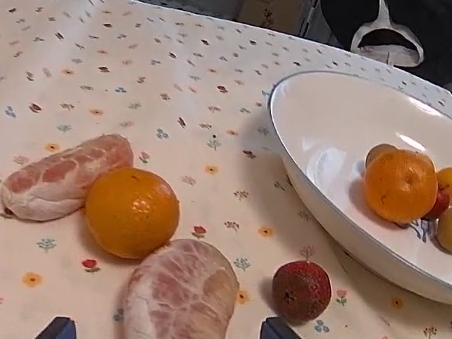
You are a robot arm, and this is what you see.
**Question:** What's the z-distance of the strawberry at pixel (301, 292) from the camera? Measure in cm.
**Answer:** 20.1

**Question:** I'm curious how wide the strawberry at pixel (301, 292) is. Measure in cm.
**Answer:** 2.5

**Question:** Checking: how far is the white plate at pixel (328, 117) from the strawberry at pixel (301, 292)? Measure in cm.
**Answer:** 15.9

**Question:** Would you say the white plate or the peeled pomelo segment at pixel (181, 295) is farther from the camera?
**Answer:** white plate

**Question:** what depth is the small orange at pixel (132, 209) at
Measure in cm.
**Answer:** 19.8

